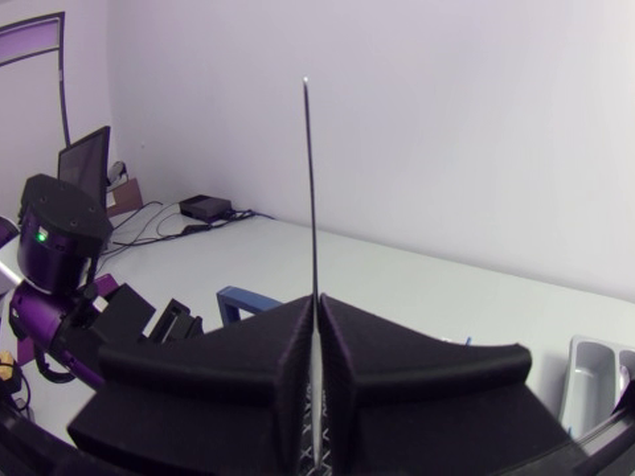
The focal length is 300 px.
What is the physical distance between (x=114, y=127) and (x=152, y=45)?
1.182 m

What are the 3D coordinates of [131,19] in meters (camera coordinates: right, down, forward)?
(-1.221, -1.401, 1.276)

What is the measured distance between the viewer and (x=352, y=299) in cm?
58.1

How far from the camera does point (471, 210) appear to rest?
605mm

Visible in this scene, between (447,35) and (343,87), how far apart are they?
0.975ft

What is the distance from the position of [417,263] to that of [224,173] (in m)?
0.827

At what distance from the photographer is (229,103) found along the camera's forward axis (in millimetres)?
969

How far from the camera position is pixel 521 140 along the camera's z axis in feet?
1.561

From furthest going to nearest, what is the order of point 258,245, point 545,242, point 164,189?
point 164,189 → point 258,245 → point 545,242

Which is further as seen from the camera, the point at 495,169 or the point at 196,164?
the point at 196,164

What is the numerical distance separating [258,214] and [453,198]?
0.696 m

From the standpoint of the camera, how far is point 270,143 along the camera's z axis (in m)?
0.912

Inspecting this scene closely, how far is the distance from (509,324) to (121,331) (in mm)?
553

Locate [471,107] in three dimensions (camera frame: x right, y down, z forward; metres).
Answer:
(0.316, -0.263, 0.515)

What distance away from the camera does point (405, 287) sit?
598 mm

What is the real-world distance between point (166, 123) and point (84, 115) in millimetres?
1405

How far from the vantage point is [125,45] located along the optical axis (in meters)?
1.440

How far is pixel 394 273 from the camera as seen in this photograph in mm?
651

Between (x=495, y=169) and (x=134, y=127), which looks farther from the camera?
(x=134, y=127)

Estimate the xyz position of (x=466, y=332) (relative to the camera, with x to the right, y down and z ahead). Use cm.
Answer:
(25.2, 16.4, 45.0)

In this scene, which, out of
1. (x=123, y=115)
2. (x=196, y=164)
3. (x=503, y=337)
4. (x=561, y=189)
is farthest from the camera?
(x=123, y=115)

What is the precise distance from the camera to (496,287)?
21.43 inches

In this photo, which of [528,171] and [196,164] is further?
[196,164]
